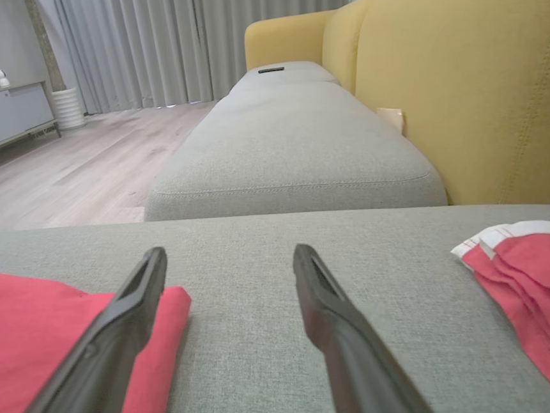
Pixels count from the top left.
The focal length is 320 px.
Measure the straight-line distance from the surface at <495, 178> to the surface at <284, 321>. Give it in centimeters. Roughly is fine. Reply in plain English. Close to 46 cm.
what depth is the surface at <495, 178> at
Give it in centimeters. Roughly is fine. Reply in plain English. The depth is 52 cm.
In this picture, how far from the camera is the surface at <284, 321> in centimeters? Roughly is fine. Reply in plain English. About 22 cm from the camera.
Which of these is closer to the viewer: the surface at <202, 380> or the surface at <503, 98>? Reply in plain English. The surface at <202, 380> is nearer.
